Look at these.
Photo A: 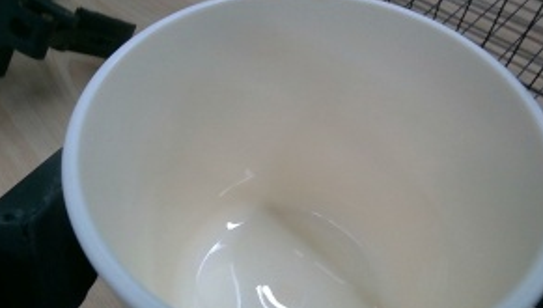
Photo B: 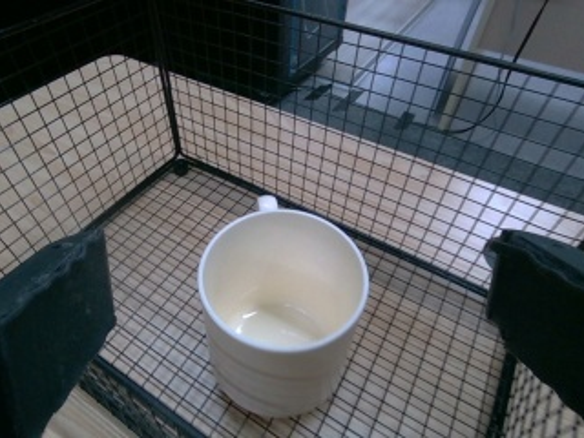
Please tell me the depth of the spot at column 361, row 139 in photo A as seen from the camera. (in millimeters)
Depth: 113 millimetres.

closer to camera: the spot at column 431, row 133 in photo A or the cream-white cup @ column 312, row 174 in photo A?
The closer one is the spot at column 431, row 133 in photo A.

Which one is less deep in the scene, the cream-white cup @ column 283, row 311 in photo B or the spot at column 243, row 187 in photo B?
the cream-white cup @ column 283, row 311 in photo B

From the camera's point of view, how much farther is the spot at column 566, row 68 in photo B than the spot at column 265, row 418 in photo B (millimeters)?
The gap is 980 millimetres.

